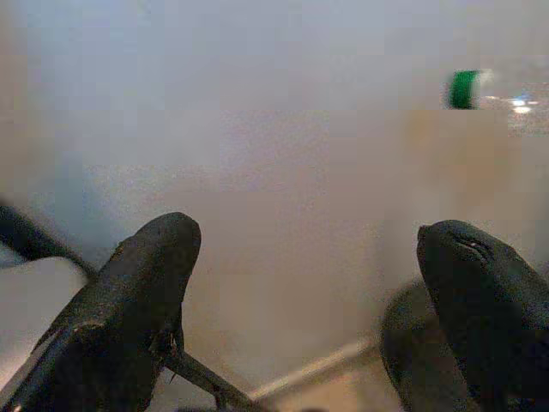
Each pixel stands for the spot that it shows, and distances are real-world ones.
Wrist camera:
Measured point to point, pixel <97, 201> and pixel <76, 27> are 15 cm apart.
From where the picture was taken, pixel <97, 201> is about 32 cm away.
Measured point to point, pixel <260, 99> and pixel <315, 28> are 7 cm apart.
Pixel <358, 172> and pixel <521, 368> sit about 35 cm from each other.
Of the pair pixel <76, 27> and pixel <260, 99>, the one farther out is pixel <260, 99>.
Of the two, pixel <358, 172> and pixel <64, 281>, the one nearest the camera is pixel <64, 281>.
